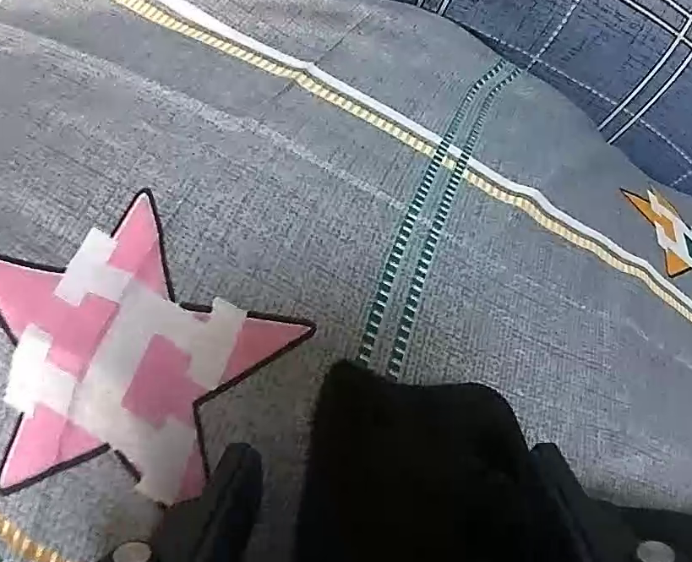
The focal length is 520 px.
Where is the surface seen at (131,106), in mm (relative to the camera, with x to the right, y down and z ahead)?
(-79, -65, 173)

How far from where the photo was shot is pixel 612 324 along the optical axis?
207 mm

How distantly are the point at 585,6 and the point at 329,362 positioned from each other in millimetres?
270

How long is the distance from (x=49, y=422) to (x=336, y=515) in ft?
0.262

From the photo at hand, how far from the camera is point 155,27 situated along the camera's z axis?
0.195 metres

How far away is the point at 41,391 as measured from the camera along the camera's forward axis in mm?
121

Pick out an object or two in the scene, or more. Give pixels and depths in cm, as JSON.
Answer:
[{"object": "grey bed cover", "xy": [240, 145], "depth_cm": 18.0}]

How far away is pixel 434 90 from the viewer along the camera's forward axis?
0.236 metres

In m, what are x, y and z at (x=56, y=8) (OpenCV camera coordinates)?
(-0.132, -0.123, 0.184)

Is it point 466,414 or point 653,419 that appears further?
point 653,419

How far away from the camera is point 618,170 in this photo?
29.0 centimetres

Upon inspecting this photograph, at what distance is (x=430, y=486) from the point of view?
12.3 cm

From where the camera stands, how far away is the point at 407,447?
0.432 feet

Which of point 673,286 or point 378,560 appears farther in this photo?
point 673,286

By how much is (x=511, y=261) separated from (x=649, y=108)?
21.2 cm

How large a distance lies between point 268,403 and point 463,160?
137 millimetres

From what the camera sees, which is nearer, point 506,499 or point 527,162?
point 506,499

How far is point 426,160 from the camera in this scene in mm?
210
